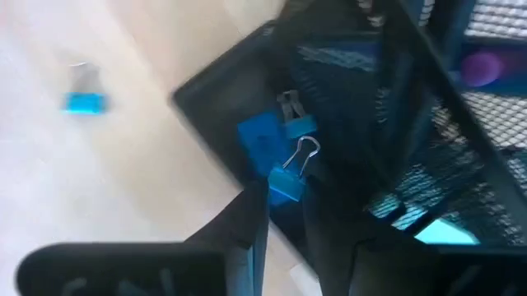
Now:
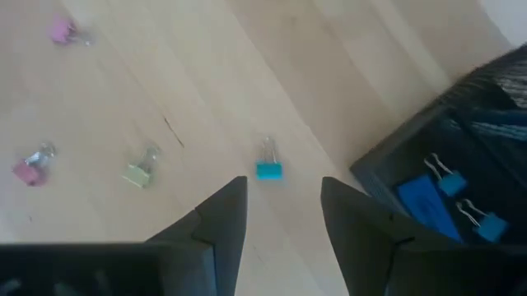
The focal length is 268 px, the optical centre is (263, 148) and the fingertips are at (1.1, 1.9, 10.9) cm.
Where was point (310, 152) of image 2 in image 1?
[135, 80]
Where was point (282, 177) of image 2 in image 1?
[99, 112]
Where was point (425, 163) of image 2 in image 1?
[277, 101]
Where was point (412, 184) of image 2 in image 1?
[254, 122]
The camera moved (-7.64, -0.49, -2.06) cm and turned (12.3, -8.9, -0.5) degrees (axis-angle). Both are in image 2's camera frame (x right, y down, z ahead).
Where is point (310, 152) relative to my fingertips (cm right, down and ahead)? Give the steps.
Match in image 1: (135, 80)
Lens distortion: small
Without the rotation = (135, 80) rotated by (-12.3, 8.9, 0.5) degrees = (186, 140)
Parallax in x = 186 - 310 = -124 px
Pixels from centre = 186 - 263 = -77 px
Depth = (focal length · move right - pixels from centre · move ahead) / parallax = (268 · (-7.64) - (-77) · (-2.06)) / (-124) = (-2047.52 - 158.62) / (-124) = -2206.14 / (-124) = 17.8 cm
Right of the camera = (x - centre x) · depth / focal length = (310 - 263) · 17.8 / 268 = 3.1 cm
Down from the camera = (y - centre y) · depth / focal length = (152 - 148) · 17.8 / 268 = 0.3 cm
From the fingertips = (right, down, depth) - fingertips = (3.1, 0.3, 17.8) - (1.1, 1.9, 10.9) = (2.0, -1.6, 6.9) cm
Is that point where the fingertips would close? no
